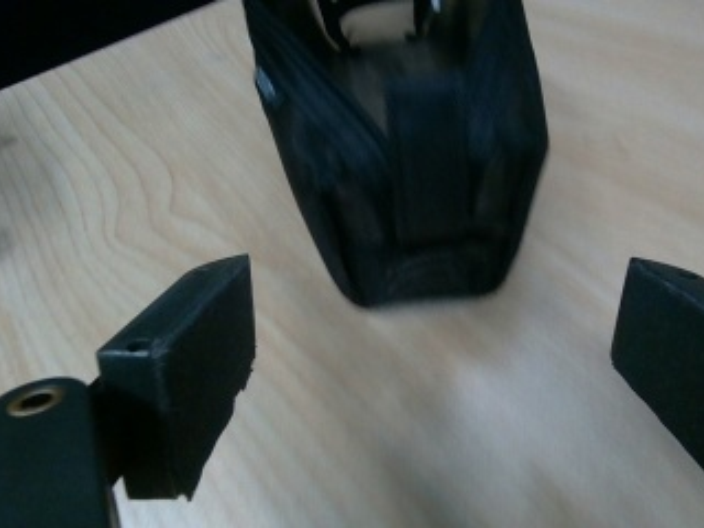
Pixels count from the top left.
In camera coordinates, the spot at pixel 412,474 has a depth of 0.132 meters.
In this image, the spot at pixel 183,60 is behind the spot at pixel 408,104 by roughly 0.210 meters.
The spot at pixel 658,456 and the spot at pixel 31,326 differ in depth, and the closer of them is the spot at pixel 658,456.
The range from the camera to the spot at pixel 412,463 is 0.134 meters.
In camera coordinates, the spot at pixel 612,449 has a depth of 0.127 meters.
The spot at pixel 183,60 and the spot at pixel 412,474 are 0.296 meters apart.
The distance from the spot at pixel 31,326 to the spot at pixel 412,463 is 0.153 meters.
